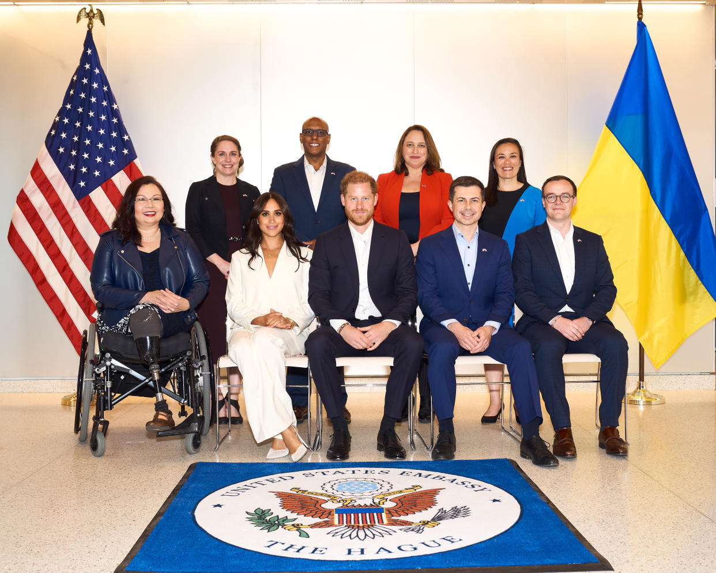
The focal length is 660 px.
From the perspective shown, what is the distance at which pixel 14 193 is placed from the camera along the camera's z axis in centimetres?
560

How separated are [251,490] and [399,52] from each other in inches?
157

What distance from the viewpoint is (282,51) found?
18.2 feet

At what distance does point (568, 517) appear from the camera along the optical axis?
2.62 meters

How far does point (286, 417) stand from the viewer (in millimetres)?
3512

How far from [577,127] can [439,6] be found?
60.7 inches

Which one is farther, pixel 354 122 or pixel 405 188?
pixel 354 122

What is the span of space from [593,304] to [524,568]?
7.01 feet

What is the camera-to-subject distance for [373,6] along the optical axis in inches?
218

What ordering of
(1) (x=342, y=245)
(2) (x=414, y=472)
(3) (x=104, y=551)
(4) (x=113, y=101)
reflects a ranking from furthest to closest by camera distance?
(4) (x=113, y=101), (1) (x=342, y=245), (2) (x=414, y=472), (3) (x=104, y=551)

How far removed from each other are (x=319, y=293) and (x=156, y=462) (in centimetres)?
127

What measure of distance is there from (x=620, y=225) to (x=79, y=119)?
4.24 meters

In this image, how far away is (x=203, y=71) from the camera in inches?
219

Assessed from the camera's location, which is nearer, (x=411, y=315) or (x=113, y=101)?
(x=411, y=315)

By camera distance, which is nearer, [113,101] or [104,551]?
[104,551]

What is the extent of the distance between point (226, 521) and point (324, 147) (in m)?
2.72

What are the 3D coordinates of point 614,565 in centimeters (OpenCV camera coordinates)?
(84, 92, 219)

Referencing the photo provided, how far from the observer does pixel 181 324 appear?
12.4 ft

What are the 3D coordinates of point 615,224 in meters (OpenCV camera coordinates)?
(1.92, -0.46, 4.93)

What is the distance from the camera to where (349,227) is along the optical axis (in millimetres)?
3953

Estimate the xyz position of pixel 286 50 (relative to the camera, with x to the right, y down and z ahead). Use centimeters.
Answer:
(-60, -197, 555)

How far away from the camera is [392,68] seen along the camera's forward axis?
5.59 meters

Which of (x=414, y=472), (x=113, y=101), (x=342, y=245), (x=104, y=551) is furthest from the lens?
(x=113, y=101)
